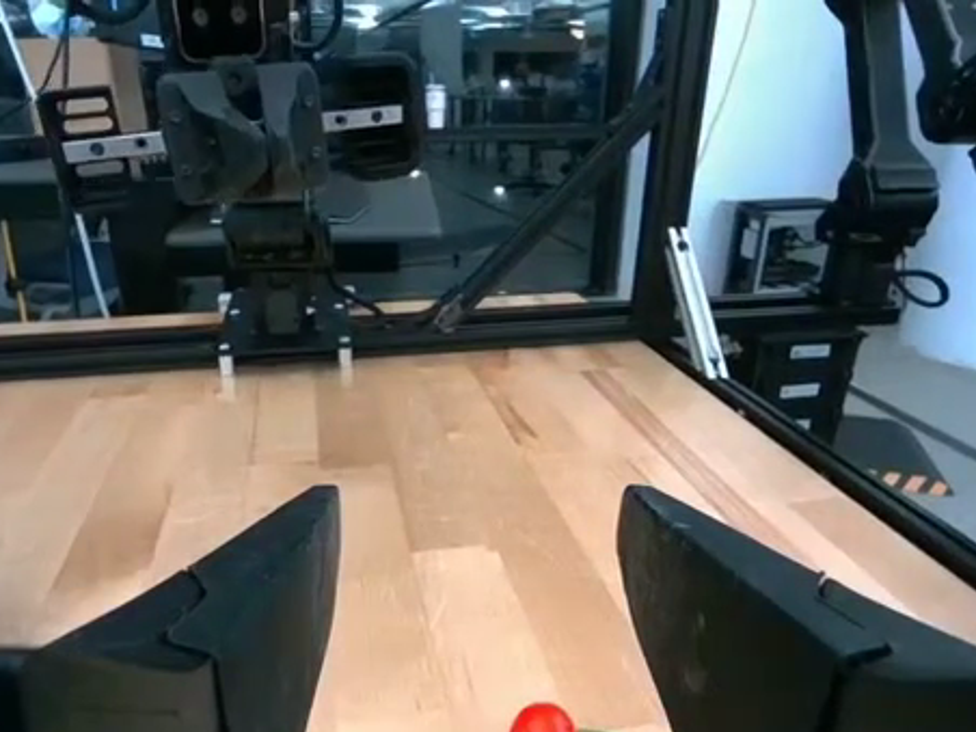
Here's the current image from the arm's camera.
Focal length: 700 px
To be level with the small red round toy fruit near (540,730), the gripper must still advance 4.0 inches.
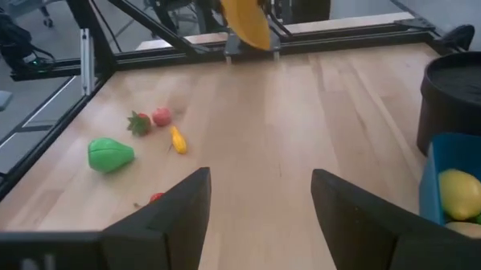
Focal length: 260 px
To be level with the lemon near (463,192), the gripper must still advance 4.3 inches.
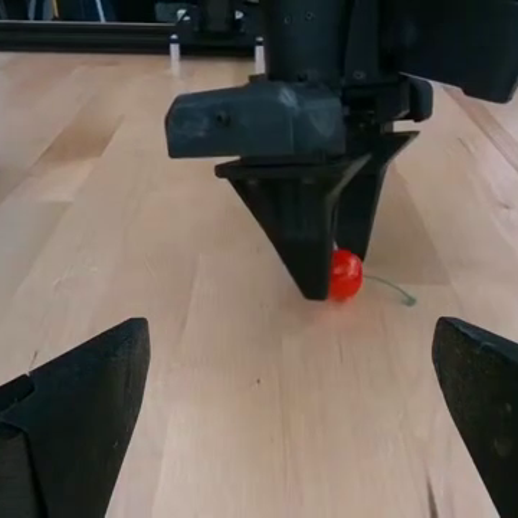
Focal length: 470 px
To be level with the small red round toy fruit near (346,281), the gripper must still advance 4.7 inches.
